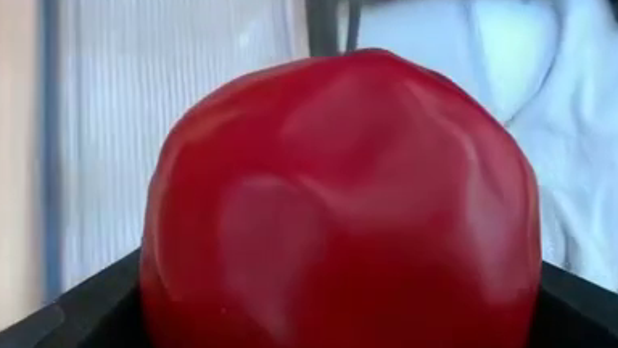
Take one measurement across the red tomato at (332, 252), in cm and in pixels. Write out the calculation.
True size: about 5.7 cm
Opposite edges: (142, 252), (539, 252)
Apparent size = 539 - 142 = 397 px
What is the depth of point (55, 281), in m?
0.202
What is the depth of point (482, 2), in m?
0.637
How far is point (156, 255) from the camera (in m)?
0.075
